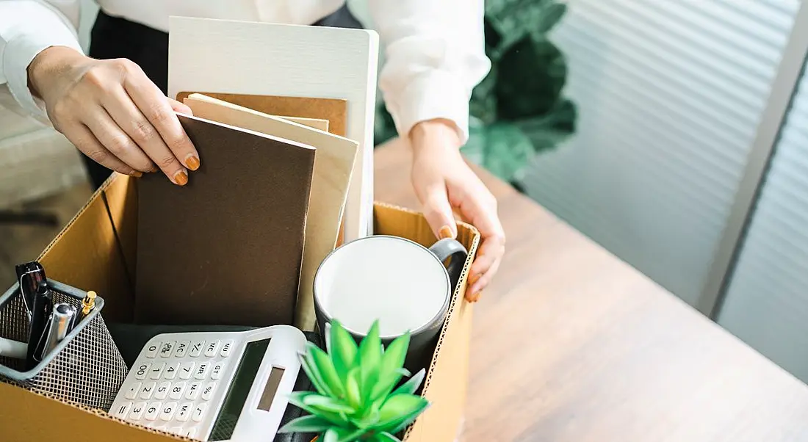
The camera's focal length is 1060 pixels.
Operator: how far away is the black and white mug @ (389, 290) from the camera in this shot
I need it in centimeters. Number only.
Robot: 72.1
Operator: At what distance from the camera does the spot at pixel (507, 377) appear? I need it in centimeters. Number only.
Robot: 87.4
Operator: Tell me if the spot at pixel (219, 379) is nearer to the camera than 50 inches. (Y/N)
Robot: Y.
